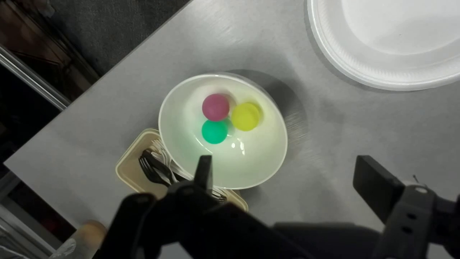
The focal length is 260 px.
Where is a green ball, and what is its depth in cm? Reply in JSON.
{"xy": [214, 130], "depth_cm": 38.5}
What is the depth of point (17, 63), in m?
0.968
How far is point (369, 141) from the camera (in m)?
0.378
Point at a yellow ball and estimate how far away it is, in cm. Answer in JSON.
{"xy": [245, 113], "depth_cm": 36.5}
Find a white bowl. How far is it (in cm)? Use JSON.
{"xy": [248, 157], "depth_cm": 41.1}
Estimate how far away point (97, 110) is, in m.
0.481
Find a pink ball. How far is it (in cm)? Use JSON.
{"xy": [216, 105], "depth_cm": 37.5}
